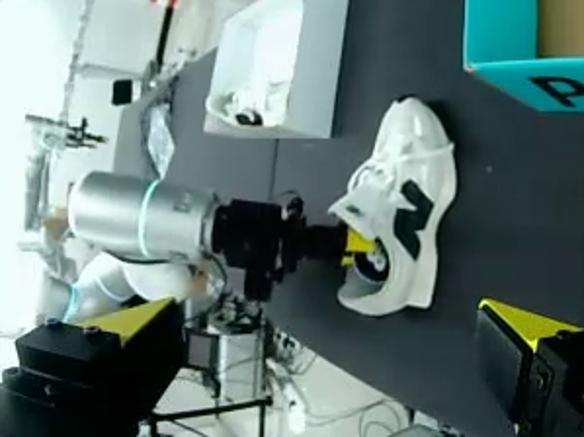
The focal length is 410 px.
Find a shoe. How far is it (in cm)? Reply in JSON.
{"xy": [403, 188], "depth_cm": 50.7}
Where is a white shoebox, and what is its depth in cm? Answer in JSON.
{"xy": [278, 53], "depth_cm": 90.4}
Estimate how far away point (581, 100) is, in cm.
34.7
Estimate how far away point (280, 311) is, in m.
0.805
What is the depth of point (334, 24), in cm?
73.6
